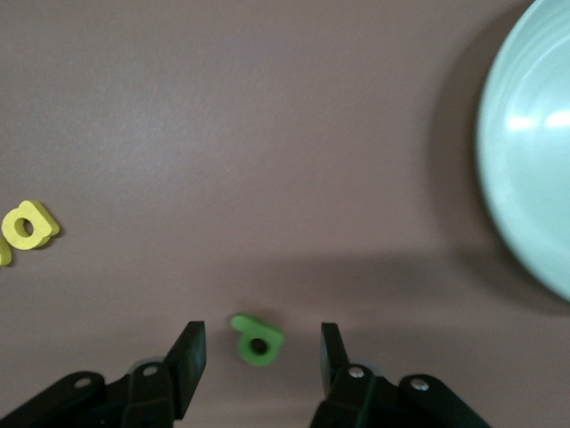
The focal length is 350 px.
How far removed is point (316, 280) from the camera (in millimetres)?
208

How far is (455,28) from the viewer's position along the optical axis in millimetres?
201

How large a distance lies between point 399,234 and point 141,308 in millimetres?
162

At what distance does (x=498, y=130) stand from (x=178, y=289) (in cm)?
20.5

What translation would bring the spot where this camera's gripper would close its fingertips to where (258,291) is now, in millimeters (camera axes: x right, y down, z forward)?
(-6, -14, 44)

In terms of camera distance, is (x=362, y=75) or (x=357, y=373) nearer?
(x=357, y=373)

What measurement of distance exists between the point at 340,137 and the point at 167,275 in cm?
13.2

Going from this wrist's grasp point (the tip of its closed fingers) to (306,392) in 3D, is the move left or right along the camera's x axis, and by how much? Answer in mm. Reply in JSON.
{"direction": "right", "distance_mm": 23}

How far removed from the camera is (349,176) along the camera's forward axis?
0.205 m

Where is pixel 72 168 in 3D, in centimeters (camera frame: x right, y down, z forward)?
(-12.7, -2.8, 20.2)

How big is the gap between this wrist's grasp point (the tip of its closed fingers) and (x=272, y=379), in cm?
6.2

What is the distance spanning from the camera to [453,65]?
20.2 centimetres

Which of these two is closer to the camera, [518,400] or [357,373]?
[357,373]

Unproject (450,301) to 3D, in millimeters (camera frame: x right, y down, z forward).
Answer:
(99, 53, 209)

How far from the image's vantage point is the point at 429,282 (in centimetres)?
20.8

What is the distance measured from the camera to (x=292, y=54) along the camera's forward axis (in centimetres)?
20.2

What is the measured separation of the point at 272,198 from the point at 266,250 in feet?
0.102

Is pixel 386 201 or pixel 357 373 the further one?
pixel 386 201

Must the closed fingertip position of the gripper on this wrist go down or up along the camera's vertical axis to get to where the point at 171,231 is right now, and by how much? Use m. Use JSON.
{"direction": "up", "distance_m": 0.050}

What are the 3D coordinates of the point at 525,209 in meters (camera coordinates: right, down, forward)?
(0.138, -0.004, 0.197)

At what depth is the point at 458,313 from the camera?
8.25 inches

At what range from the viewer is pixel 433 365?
0.211 meters

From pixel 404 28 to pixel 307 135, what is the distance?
8.5 centimetres

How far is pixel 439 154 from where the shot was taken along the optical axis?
0.204 meters

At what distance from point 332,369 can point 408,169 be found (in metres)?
0.130
